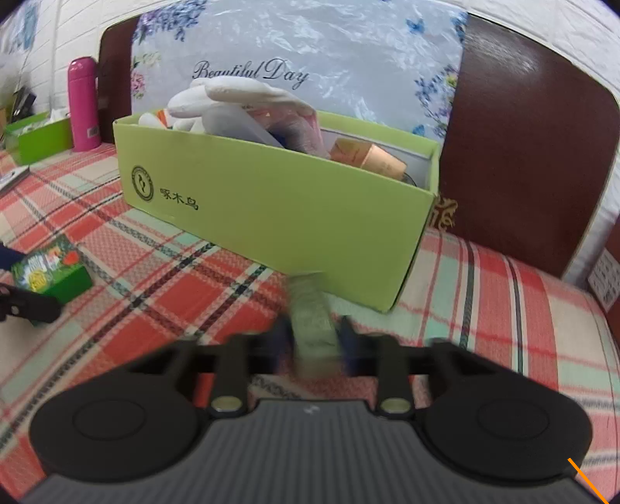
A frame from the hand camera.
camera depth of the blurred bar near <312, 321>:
13.4 cm.
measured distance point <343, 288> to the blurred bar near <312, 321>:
5.7 cm.
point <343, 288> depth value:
18.6 cm.
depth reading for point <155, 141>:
19.1 cm.
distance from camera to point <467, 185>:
26.8 cm.
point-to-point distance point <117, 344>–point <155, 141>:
15.1 cm.
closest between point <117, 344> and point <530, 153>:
Point <117, 344>.
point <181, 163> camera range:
19.0 cm.
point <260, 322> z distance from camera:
16.8 cm.
